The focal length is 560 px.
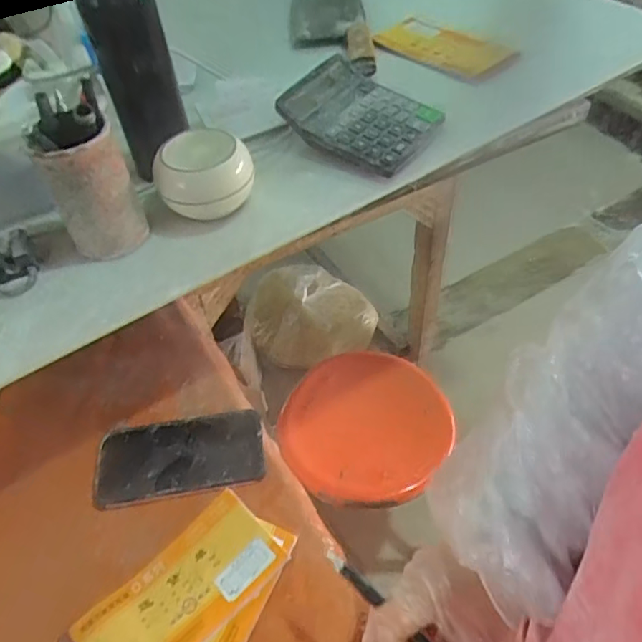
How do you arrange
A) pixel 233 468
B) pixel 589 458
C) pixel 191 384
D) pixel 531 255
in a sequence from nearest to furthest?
1. pixel 589 458
2. pixel 233 468
3. pixel 191 384
4. pixel 531 255

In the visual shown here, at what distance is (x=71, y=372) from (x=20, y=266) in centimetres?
17.3

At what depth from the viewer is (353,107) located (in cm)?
61.3

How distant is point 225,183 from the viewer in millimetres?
512

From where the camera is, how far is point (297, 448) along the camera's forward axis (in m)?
0.94

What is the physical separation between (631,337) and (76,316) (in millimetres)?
409

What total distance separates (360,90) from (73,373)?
0.46 m

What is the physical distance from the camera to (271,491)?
52.1 cm

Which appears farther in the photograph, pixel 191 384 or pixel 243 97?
pixel 243 97

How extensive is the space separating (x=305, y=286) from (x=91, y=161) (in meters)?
0.97

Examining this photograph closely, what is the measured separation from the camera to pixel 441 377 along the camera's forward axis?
156.7 centimetres

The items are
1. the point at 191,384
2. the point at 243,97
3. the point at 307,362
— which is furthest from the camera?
the point at 307,362

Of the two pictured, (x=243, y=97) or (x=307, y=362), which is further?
(x=307, y=362)

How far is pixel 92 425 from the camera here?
0.61 meters

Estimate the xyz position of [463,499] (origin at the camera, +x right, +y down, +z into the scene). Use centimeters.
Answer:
(9.3, 11.6, 36.4)

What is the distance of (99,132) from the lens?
0.45 m

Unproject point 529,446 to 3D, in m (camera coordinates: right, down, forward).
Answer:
(0.125, 0.076, 0.336)

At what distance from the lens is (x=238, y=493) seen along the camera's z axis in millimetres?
514

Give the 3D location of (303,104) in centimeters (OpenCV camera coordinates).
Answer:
(-1.9, -23.5, 60.4)

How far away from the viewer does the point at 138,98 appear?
0.53m

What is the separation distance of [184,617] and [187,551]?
0.170 feet

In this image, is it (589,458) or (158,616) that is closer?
(589,458)

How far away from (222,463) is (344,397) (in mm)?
466
